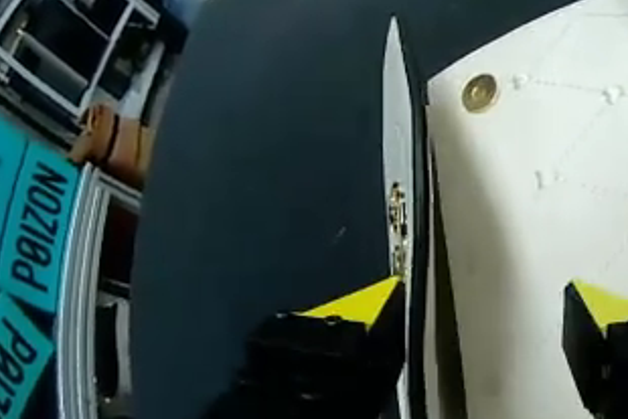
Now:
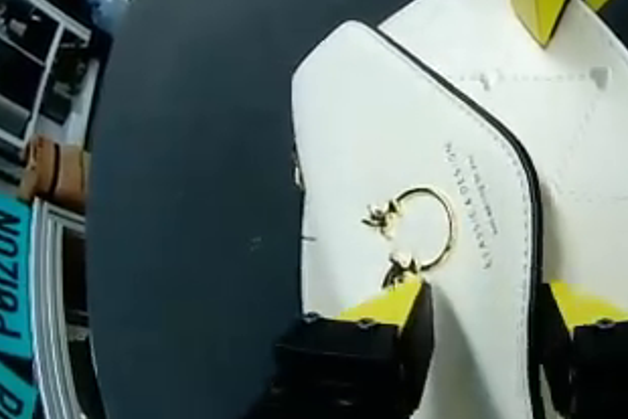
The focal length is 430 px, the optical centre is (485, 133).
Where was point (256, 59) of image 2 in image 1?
[352, 58]
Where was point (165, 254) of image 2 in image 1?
[227, 235]
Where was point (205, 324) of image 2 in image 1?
[262, 310]
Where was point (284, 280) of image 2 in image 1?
[361, 275]
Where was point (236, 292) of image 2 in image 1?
[303, 282]
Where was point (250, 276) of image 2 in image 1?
[322, 267]
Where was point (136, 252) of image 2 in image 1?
[195, 229]
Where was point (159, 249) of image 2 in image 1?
[221, 230]
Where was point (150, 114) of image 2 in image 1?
[229, 98]
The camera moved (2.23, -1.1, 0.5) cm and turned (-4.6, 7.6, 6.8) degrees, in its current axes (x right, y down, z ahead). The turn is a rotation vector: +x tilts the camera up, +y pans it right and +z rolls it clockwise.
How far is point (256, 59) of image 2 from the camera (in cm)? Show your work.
In image 1: (352, 58)
Lens distortion: too large to triangulate
Depth by eye ~ 27.7 cm
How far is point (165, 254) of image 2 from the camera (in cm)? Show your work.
In image 1: (227, 235)
Lens distortion: too large to triangulate
Depth by eye ~ 24.6 cm
